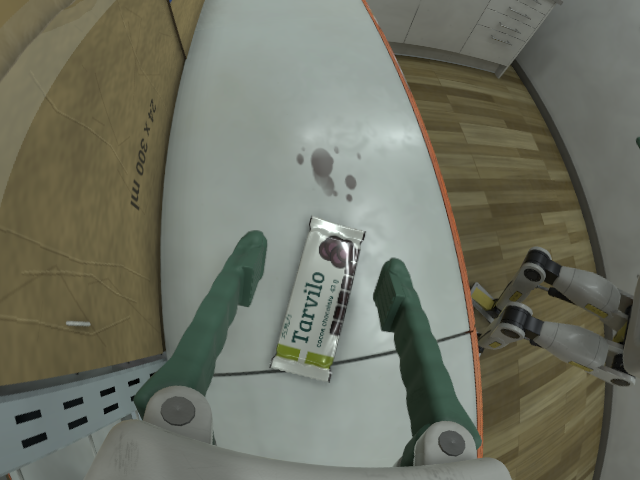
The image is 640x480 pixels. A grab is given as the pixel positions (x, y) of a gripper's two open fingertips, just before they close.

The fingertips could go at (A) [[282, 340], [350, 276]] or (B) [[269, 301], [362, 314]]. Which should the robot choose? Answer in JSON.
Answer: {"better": "B", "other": "too_narrow"}

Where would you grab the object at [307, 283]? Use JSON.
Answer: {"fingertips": [[278, 287], [359, 308]]}

